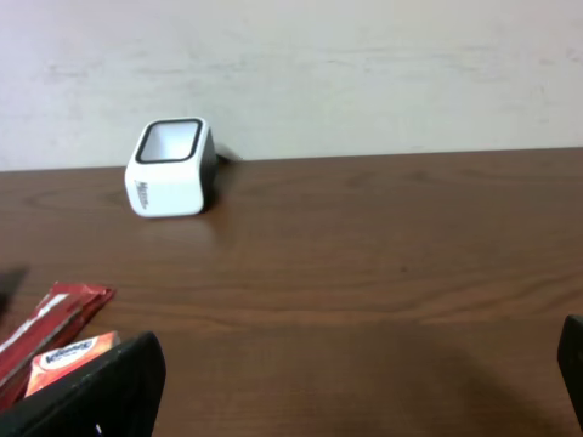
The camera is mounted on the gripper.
fingertip-to-small orange rectangular tissue pack displacement: left by 19.7 centimeters, then down by 12.7 centimeters, then forward by 12.5 centimeters
